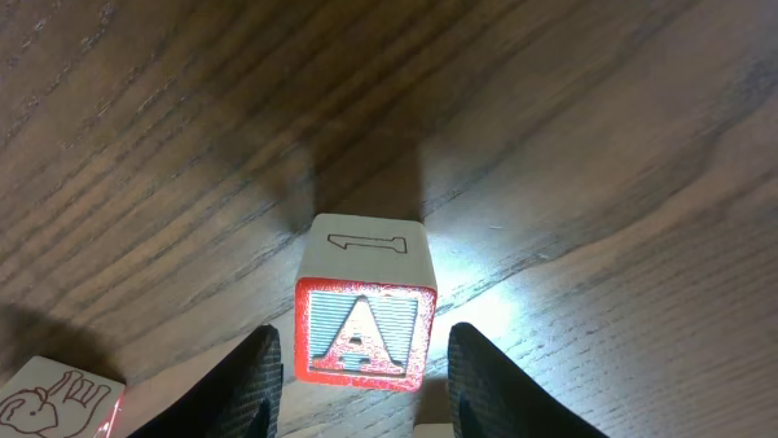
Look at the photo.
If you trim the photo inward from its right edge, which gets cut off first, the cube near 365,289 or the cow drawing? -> the cube
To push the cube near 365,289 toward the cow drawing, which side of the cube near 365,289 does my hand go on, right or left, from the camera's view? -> right
